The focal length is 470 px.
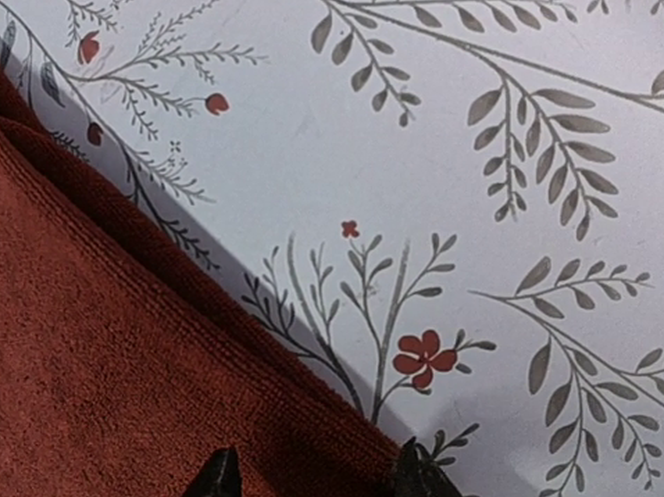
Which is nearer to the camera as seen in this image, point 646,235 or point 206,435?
point 646,235

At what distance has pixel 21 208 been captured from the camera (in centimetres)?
12.4

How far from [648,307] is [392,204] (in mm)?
61

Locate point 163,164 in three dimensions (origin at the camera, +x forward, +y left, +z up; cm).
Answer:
(12.0, 4.5, 2.2)

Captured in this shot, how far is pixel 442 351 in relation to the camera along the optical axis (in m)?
0.10

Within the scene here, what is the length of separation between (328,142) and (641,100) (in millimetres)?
72

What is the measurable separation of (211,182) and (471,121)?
64mm

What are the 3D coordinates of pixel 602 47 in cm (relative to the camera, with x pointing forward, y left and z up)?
(8.7, -6.0, 4.3)

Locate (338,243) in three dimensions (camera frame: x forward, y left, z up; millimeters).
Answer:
(106, -1, 1)

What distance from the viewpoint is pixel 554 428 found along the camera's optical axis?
0.300 ft

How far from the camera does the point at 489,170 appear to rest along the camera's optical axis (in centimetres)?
9.6

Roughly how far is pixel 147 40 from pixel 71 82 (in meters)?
0.03

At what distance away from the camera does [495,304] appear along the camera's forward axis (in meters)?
0.10

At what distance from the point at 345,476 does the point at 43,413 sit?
0.318 ft

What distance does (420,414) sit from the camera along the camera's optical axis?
0.330 feet

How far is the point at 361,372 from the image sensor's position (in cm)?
10.4

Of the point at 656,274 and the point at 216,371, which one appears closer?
the point at 656,274

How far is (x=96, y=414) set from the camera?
0.12m

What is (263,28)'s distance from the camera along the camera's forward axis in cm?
11.1

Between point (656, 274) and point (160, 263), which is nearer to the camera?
point (656, 274)
